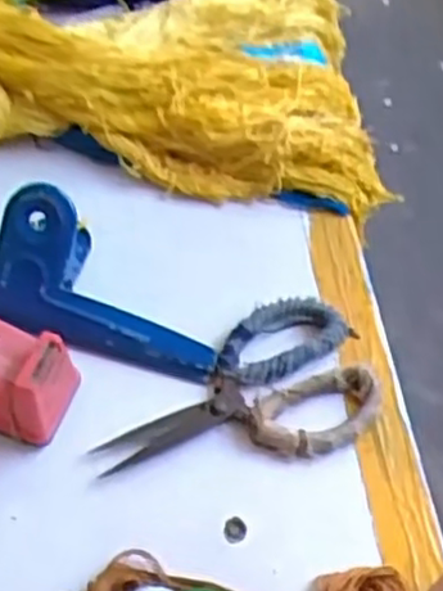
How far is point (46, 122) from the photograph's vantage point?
2.340ft

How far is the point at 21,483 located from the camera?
56.5 centimetres

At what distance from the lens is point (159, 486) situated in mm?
561

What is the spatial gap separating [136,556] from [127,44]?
1.440 feet

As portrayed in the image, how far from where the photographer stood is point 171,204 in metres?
0.700

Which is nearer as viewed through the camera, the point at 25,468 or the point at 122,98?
the point at 25,468

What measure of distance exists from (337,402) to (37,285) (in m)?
0.233

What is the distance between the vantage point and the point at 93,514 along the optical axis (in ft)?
1.808

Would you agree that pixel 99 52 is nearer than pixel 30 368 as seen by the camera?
No

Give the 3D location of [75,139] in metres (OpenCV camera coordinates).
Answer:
(-0.124, -0.132, 0.723)

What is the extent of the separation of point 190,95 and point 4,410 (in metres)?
0.306

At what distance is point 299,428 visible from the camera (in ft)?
1.904

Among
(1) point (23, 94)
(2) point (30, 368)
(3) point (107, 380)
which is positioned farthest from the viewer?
(1) point (23, 94)

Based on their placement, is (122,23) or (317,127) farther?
(122,23)

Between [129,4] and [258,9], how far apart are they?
140 millimetres

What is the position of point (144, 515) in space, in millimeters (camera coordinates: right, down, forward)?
(-50, 144, 548)

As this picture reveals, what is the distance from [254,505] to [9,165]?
35.3 centimetres

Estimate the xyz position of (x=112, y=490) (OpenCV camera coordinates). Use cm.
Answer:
(-7.3, 13.0, 56.1)

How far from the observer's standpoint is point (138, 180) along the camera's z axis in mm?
706

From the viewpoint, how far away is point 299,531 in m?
0.553

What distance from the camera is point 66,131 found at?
0.722 m

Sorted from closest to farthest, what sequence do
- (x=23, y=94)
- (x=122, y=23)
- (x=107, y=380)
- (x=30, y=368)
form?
(x=30, y=368)
(x=107, y=380)
(x=23, y=94)
(x=122, y=23)
